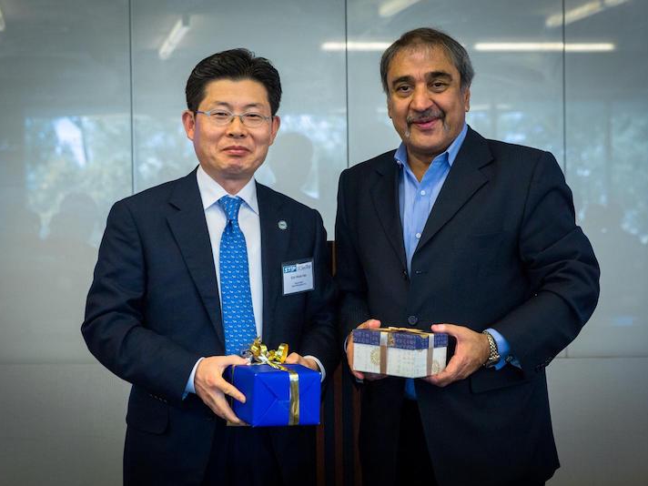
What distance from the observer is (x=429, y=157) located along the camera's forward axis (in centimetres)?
245

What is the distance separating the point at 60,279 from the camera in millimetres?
5225

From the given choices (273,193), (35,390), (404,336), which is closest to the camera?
(404,336)

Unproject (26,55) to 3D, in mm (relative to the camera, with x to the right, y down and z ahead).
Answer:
(-1943, -1223, 5194)

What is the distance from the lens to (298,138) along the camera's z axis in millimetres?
5297

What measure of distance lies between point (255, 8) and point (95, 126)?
1.31 m

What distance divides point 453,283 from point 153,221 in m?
0.89

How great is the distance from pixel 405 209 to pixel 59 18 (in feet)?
12.0

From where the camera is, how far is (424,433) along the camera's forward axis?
228cm

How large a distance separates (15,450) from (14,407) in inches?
10.9

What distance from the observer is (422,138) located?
2366 mm

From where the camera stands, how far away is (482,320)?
2.29 m

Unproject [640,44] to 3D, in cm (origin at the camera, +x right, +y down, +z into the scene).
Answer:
(213, -134, 534)

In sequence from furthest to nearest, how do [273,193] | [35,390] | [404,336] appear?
[35,390] → [273,193] → [404,336]

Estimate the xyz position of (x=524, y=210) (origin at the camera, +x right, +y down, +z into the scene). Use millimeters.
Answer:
(578, -93, 2283)

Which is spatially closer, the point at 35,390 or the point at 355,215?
the point at 355,215

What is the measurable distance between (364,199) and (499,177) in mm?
439

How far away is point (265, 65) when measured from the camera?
236cm

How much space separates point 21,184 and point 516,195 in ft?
12.7

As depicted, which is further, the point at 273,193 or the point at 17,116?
the point at 17,116

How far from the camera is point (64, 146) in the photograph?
5236 millimetres

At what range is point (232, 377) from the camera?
6.84 feet

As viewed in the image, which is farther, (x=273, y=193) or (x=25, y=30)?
(x=25, y=30)
